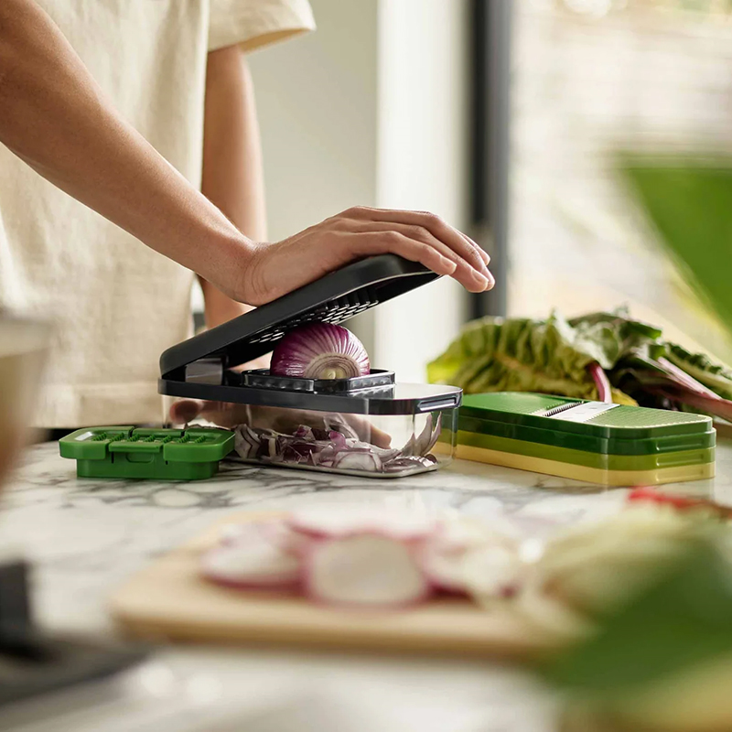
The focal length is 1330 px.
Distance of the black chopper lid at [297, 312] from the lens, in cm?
It's 104.2 centimeters away.

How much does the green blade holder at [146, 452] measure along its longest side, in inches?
Best guess, 5.1 inches.

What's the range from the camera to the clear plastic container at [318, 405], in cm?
103.1 centimeters, roughly.

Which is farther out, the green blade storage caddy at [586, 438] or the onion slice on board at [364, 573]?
The more distant is the green blade storage caddy.

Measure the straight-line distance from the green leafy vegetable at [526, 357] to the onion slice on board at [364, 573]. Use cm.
My estimate is 65.8 centimeters.

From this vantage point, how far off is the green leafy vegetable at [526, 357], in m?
I'd say 1.337 meters.

